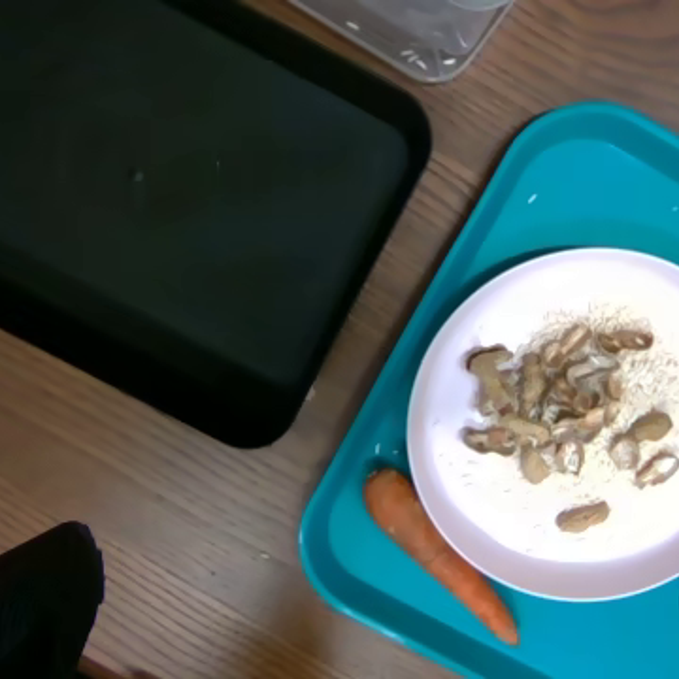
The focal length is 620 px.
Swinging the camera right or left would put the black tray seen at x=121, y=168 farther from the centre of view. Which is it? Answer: right
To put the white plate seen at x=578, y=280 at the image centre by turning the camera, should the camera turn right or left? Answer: right
